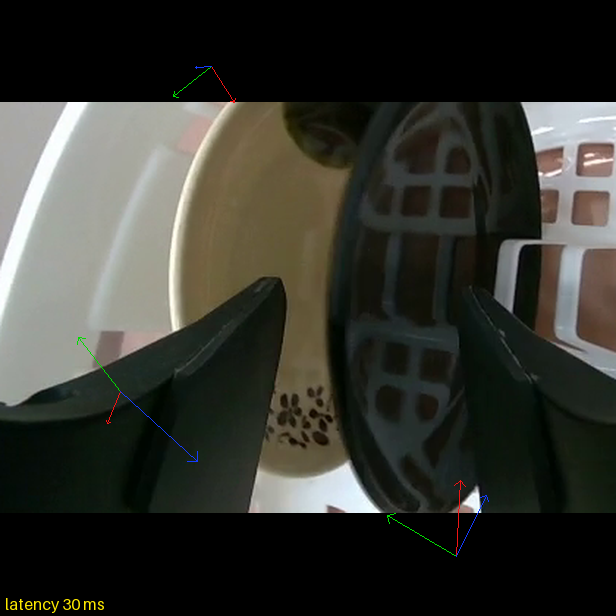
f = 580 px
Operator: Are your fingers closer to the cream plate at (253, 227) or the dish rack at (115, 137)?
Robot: the cream plate
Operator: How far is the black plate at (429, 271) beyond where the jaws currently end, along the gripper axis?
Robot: about 1.7 centimeters
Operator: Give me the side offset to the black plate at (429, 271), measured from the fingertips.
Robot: right: 1.7 centimeters
